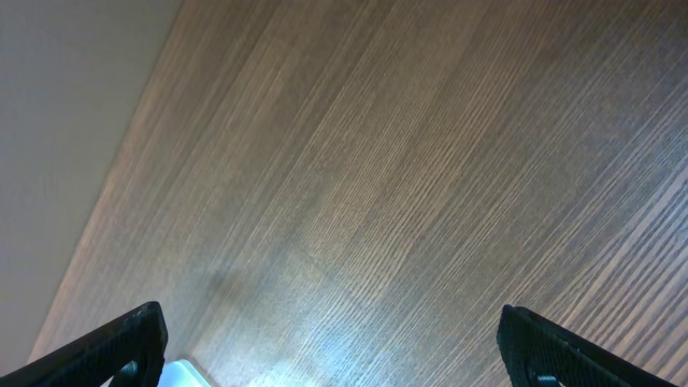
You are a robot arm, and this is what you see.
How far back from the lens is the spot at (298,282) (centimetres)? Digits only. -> 34.4
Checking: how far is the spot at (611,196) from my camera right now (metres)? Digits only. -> 0.249
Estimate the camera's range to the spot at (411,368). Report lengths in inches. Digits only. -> 11.7
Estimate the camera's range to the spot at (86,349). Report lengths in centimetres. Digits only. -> 6.5
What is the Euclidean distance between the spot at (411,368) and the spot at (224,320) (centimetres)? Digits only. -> 20.3
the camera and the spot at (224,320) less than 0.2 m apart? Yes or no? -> no
